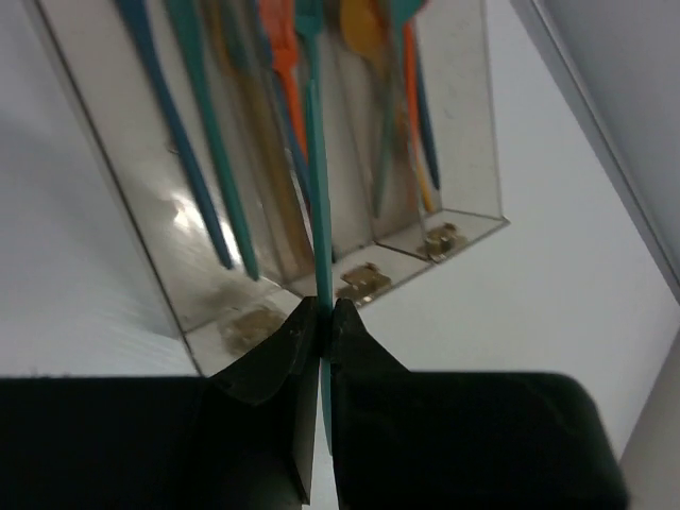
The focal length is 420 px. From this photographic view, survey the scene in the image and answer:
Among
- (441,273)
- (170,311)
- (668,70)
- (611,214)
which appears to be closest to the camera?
(170,311)

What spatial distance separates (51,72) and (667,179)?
27.10 inches

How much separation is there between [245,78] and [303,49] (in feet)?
0.142

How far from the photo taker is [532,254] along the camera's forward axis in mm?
449

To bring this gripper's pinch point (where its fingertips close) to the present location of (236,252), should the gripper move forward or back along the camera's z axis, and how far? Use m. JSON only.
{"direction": "forward", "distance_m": 0.112}

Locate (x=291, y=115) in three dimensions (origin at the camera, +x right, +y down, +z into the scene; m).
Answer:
(-0.029, -0.089, 0.258)

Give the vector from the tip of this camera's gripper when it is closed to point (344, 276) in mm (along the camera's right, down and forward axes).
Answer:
(10, -3, 133)

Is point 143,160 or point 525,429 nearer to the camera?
point 525,429

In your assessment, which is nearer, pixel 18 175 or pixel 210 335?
pixel 18 175

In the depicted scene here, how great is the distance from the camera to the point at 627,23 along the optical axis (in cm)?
39.2

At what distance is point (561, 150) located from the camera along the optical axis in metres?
0.440

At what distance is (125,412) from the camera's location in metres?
0.031

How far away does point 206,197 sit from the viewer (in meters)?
0.243

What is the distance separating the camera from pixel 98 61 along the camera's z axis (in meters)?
0.202

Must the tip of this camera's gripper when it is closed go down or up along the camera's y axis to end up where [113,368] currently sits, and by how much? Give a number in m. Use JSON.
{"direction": "down", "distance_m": 0.048}

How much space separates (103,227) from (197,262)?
54 mm

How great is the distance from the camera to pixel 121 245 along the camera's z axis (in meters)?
0.225

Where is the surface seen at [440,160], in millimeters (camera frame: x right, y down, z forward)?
(83, -78, 336)

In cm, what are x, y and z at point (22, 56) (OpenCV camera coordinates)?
(-14.4, -9.1, 18.8)

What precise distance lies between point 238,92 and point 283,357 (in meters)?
0.197

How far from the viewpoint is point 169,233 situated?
0.237 metres

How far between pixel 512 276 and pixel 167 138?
1.180 ft

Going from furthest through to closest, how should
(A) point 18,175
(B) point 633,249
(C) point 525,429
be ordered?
(B) point 633,249 → (A) point 18,175 → (C) point 525,429

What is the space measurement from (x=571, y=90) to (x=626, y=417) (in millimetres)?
594

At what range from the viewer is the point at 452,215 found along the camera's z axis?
33.7cm

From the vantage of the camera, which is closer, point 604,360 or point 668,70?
point 668,70

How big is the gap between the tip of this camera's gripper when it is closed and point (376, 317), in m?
0.199
